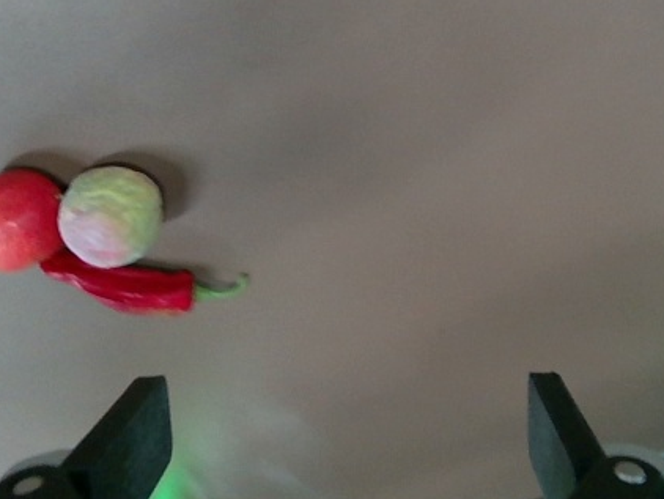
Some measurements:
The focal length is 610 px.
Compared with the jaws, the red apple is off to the left.
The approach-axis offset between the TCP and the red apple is 0.284 m.
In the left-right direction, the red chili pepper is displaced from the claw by 0.218 m to the left.
